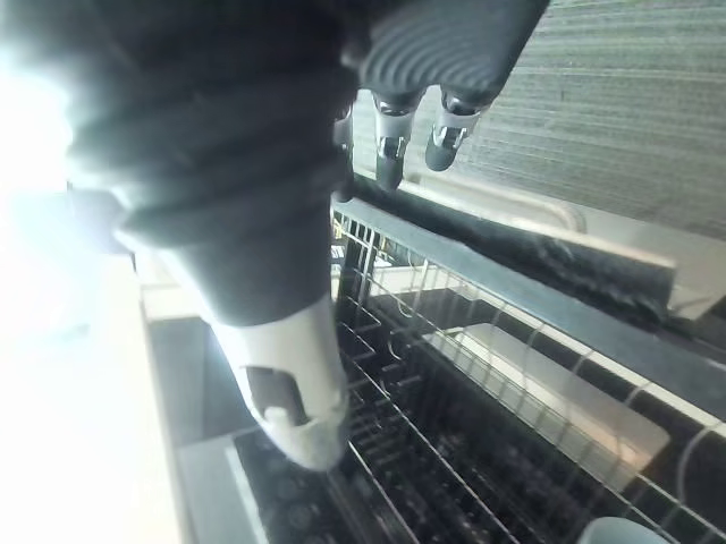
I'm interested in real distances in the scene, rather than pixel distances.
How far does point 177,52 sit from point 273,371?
0.049 meters

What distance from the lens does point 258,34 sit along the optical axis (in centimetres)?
4.1

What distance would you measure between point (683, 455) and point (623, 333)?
20.9 cm

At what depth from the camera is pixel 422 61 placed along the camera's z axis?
0.238 feet

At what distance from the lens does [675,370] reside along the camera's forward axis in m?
0.096

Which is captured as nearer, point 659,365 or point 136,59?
point 136,59

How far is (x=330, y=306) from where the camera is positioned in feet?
0.215

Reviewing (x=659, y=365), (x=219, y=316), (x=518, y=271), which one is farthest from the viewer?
(x=518, y=271)

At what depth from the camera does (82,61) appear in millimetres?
39

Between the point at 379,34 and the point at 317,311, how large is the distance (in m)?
0.051

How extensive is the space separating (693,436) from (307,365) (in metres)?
0.295

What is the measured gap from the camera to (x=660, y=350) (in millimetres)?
99

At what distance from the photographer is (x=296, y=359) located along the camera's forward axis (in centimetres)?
6.2

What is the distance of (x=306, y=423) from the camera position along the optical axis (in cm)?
6.6

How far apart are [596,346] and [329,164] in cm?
11.2

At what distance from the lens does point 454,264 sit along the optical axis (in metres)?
0.172

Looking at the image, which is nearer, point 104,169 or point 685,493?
point 104,169

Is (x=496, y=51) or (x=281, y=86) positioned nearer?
(x=281, y=86)

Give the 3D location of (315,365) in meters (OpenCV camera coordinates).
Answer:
(-0.007, 0.015, 0.064)

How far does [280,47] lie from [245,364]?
5.0 cm

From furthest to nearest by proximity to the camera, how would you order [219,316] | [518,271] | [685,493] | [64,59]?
[685,493] → [518,271] → [219,316] → [64,59]

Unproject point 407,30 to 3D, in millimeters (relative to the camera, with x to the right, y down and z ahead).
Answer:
(10, -47, 62)

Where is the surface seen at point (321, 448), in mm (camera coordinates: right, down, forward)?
(-7, 34, 71)
